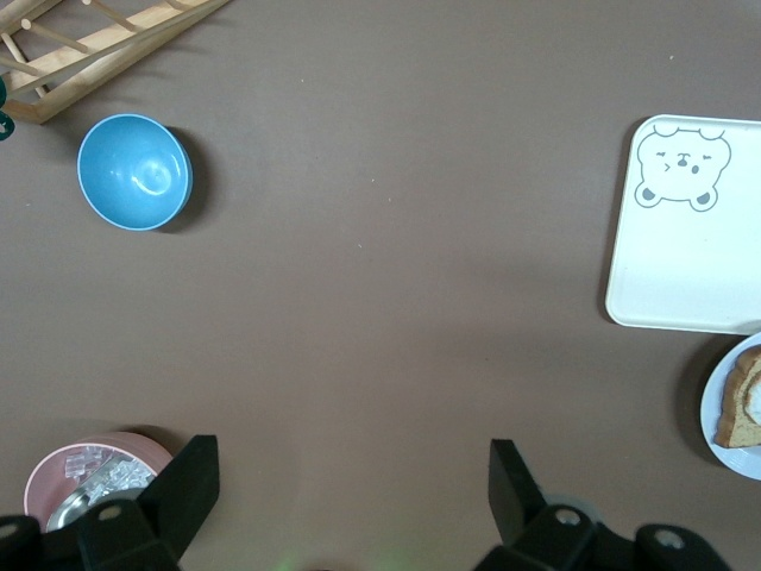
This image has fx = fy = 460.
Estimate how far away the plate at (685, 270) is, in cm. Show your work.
Real size ≈ 26.9 cm
Edges: (682, 328), (698, 117)
Size in the image = √((698 − 682)² + (328 − 117)²) = 212 px
Depth = focal length × real size / size in the image = 460 × 26.9 / 212 = 58.4 cm
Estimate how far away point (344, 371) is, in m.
0.639
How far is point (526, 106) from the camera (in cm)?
57.1
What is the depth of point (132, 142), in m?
0.564
